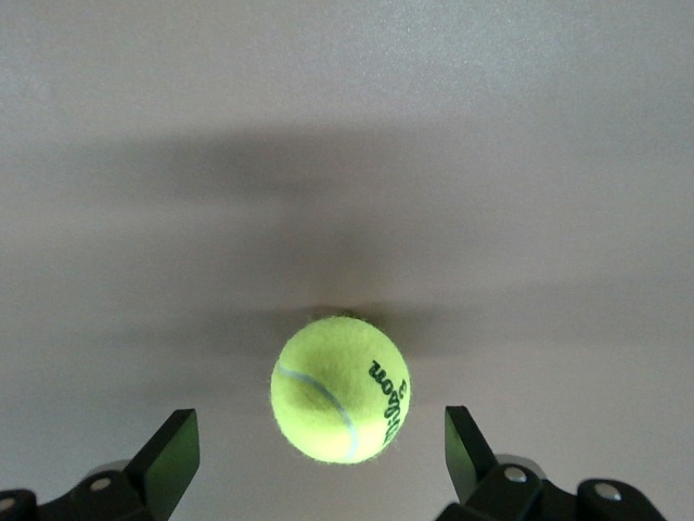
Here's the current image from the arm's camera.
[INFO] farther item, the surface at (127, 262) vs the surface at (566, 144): The surface at (127, 262)
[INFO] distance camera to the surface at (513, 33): 17.4 centimeters
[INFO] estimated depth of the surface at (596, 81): 17.9 centimeters
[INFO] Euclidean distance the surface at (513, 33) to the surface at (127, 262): 21.3 centimeters
